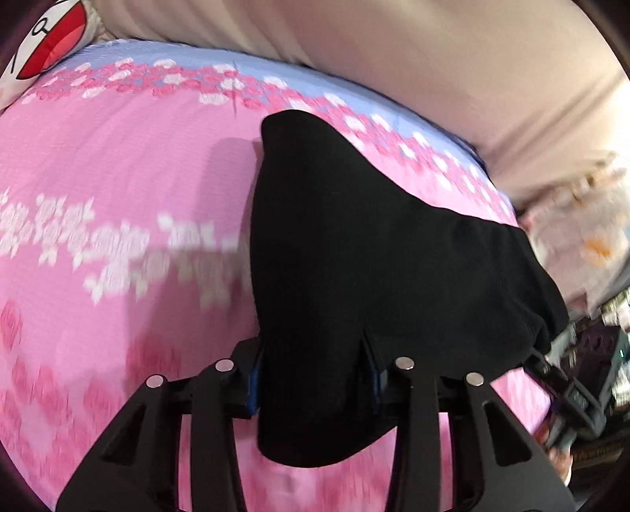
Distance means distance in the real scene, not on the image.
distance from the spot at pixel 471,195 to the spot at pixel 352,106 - 30.1 cm
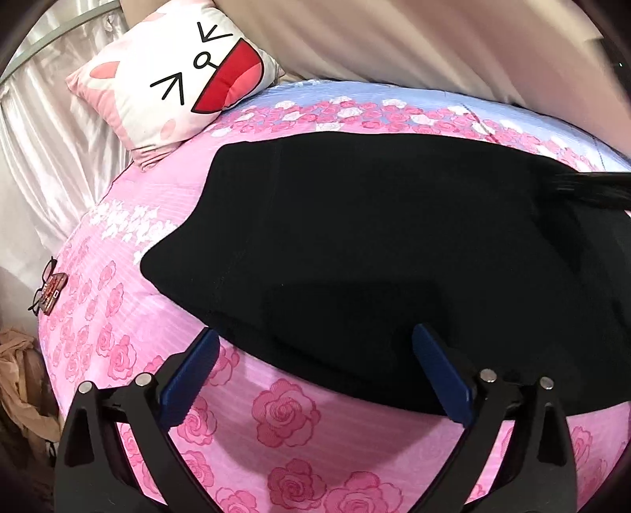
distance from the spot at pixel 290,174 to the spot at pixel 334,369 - 13.4 cm
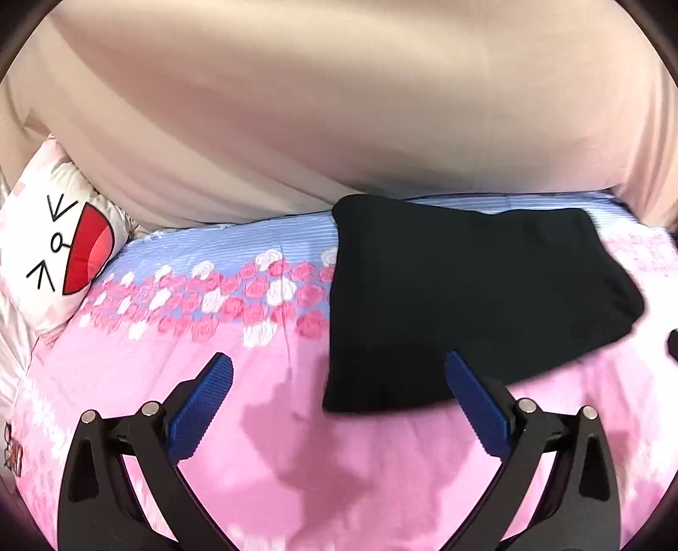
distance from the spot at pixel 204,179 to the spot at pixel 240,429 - 30.8 cm
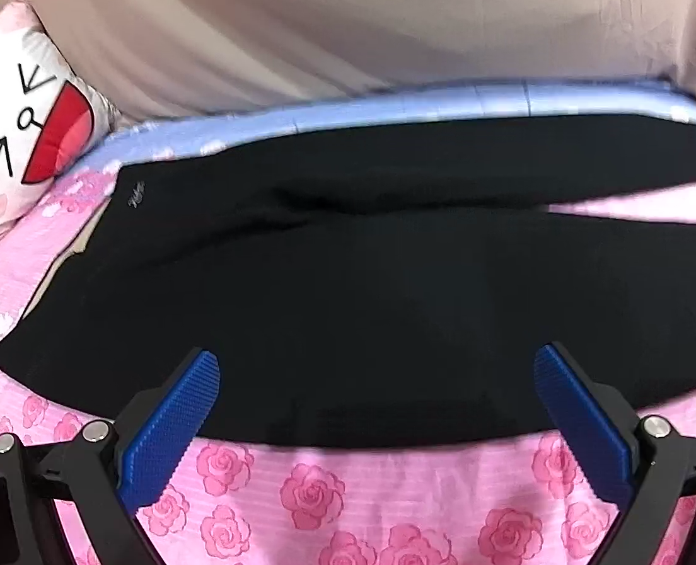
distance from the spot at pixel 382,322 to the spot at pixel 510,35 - 36.5 cm
